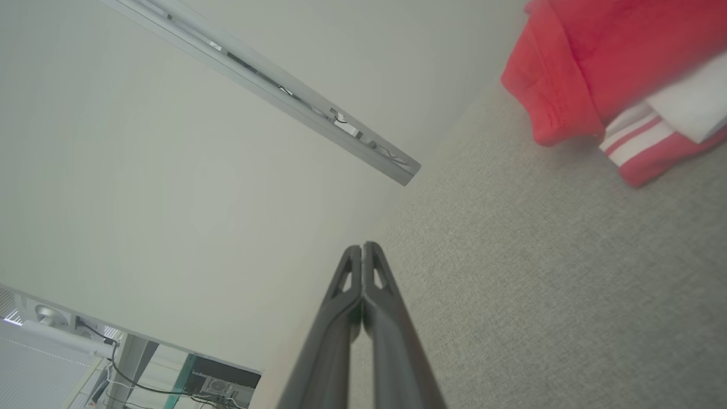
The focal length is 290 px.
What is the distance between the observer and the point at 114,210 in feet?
2.38

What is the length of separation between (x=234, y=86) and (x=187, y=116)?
12.7cm

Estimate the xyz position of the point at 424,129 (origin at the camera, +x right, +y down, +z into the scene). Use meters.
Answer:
(0.144, -0.178, 0.710)

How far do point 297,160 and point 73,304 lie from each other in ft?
2.77

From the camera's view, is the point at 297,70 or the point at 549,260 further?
the point at 297,70

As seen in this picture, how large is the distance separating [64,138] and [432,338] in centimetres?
88.6

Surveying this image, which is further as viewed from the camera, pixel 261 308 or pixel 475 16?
pixel 261 308

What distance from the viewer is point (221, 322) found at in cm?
90.4

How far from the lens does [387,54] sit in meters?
0.64

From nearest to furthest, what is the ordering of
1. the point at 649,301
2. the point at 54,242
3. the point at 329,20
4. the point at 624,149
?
the point at 649,301, the point at 624,149, the point at 329,20, the point at 54,242

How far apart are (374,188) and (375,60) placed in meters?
0.29

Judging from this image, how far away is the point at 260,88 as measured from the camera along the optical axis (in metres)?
0.65

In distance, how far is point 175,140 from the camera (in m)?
0.67

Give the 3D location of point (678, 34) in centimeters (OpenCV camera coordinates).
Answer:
(16.0, -8.7, 14.6)

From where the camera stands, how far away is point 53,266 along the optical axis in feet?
2.55

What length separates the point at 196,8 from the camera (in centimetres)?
58.1

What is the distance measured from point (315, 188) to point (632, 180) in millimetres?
648

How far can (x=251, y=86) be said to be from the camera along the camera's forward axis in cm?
64.5

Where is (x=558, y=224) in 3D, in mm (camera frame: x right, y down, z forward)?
(123, 13, 183)

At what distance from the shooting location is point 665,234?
136 mm

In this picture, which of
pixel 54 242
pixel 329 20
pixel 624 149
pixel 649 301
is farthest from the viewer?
pixel 54 242

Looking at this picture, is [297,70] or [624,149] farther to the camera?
[297,70]

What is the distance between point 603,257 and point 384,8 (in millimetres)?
623
